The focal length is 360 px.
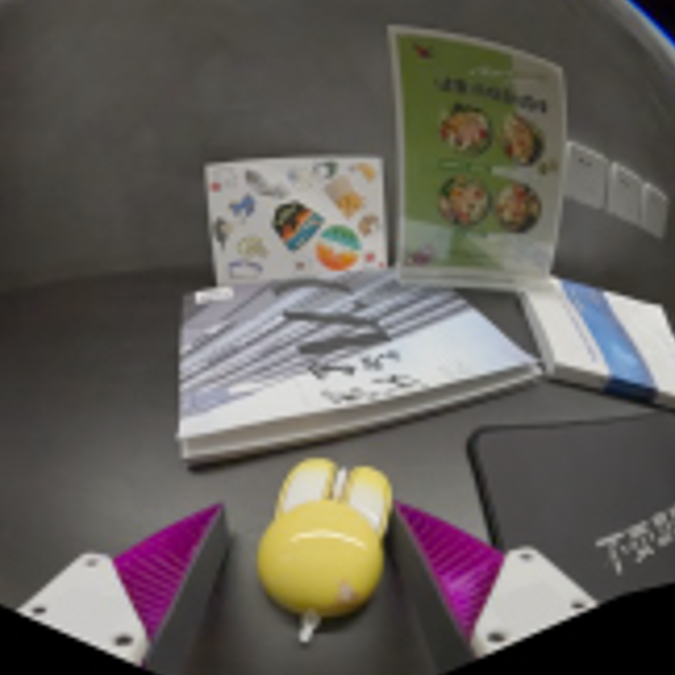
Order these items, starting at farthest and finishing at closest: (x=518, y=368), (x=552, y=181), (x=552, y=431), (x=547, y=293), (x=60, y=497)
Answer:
1. (x=547, y=293)
2. (x=552, y=181)
3. (x=518, y=368)
4. (x=552, y=431)
5. (x=60, y=497)

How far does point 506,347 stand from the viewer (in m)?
0.321

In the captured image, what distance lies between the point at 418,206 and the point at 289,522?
1.161 ft

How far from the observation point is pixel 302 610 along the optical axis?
11.8 centimetres

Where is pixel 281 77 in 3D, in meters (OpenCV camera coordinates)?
(-0.058, -0.324, 0.358)

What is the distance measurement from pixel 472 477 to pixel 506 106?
14.87 inches

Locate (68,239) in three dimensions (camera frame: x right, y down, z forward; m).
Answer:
(-0.410, -0.166, 0.439)

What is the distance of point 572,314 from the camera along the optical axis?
37.8cm

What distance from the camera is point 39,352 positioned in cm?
30.9

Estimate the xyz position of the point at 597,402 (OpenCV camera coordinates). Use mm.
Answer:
(258, 55, 283)

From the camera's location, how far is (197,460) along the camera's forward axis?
0.213m

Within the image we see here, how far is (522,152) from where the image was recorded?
339 mm

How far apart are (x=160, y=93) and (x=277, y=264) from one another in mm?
289

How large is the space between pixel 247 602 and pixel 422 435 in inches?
6.39

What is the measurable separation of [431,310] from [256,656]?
1.121 ft

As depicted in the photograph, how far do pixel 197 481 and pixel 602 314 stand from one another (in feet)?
1.628

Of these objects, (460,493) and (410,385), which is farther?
(410,385)

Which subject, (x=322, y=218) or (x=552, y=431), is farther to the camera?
(x=322, y=218)

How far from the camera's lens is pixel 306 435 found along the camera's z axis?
9.26 inches

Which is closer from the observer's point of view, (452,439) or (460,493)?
(460,493)

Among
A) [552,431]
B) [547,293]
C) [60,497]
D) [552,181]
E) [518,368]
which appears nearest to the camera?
[60,497]

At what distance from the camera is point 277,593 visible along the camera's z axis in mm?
120

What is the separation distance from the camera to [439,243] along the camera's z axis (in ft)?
1.338
